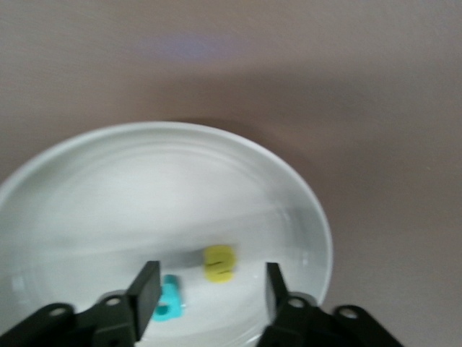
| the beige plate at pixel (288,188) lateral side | right |
